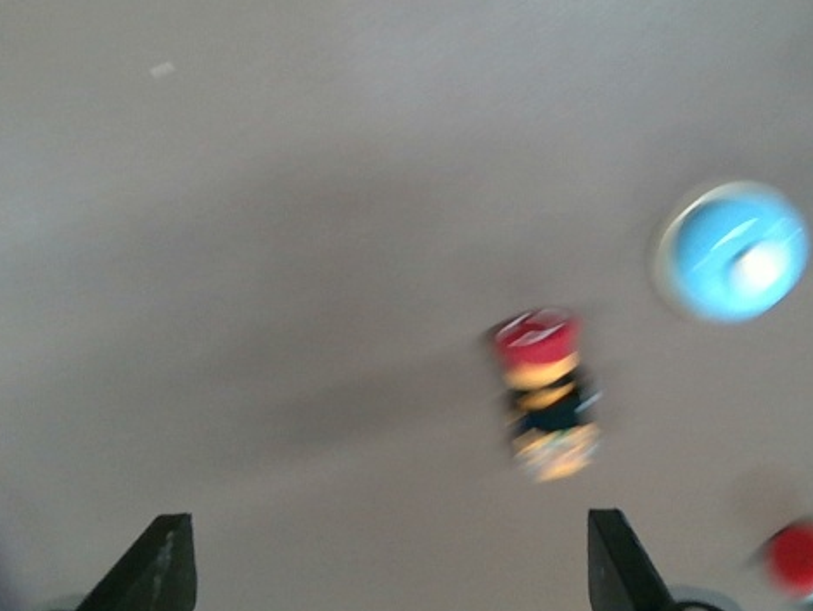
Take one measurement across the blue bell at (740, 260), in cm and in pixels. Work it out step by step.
Physical size ≈ 6.0 cm
Edge pixels: (687, 206), (781, 301)
Size in the image = √((781 − 687)² + (301 − 206)²) = 134 px
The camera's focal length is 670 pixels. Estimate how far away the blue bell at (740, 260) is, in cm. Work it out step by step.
Distance = focal length × physical size ÷ size in the image = 670 × 6.0 ÷ 134 = 30.0 cm
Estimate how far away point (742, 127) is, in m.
0.317
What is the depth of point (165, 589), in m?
0.133
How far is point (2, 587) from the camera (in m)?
0.378
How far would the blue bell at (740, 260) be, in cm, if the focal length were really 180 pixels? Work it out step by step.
Distance = focal length × physical size ÷ size in the image = 180 × 6.0 ÷ 134 = 8.1 cm
